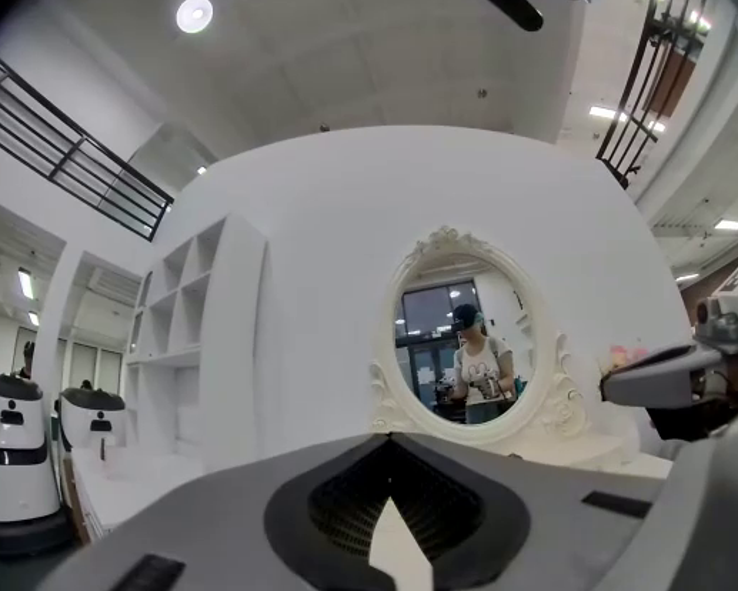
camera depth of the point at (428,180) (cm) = 94.9
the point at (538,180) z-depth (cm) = 78.2
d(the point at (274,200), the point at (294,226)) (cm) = 36.0
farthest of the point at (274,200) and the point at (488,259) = point at (274,200)
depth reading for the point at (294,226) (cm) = 110.1
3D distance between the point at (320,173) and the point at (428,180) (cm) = 67.1
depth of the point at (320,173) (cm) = 123.9
